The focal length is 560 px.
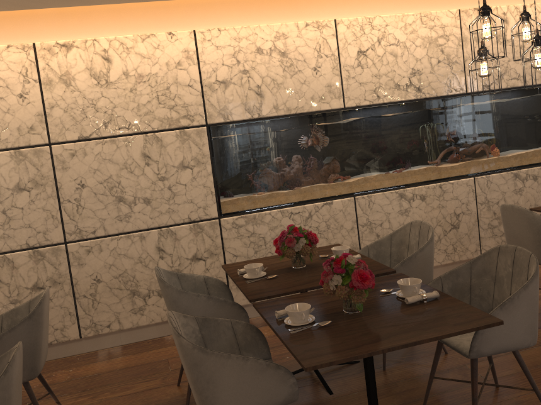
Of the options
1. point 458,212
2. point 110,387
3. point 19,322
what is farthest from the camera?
point 458,212

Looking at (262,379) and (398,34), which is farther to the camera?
(398,34)

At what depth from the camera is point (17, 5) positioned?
12.0ft

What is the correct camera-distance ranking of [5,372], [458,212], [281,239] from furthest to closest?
[458,212], [281,239], [5,372]

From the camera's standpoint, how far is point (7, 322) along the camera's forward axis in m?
3.48

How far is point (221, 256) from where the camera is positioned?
4.78 m

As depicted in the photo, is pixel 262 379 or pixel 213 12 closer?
pixel 262 379

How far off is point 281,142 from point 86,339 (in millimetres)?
2298

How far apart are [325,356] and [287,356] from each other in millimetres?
1843

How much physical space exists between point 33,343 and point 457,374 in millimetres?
2500

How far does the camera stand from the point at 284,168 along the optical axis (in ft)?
15.9

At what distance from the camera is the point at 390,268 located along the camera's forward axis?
3.38 m

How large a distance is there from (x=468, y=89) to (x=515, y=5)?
3.11 feet

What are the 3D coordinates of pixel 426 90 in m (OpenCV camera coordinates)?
(1.44, -1.03, 5.12)

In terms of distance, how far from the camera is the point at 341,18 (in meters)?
4.83

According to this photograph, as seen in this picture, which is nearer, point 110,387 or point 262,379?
point 262,379

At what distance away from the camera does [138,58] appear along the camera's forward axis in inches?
174

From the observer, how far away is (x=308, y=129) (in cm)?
488

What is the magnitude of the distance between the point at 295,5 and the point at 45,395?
3.54 metres

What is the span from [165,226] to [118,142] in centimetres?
79

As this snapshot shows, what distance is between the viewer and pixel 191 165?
463 cm

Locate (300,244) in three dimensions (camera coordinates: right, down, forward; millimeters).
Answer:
(191, 268, 3555)

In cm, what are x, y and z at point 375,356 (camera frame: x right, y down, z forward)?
(72, 105, 388)
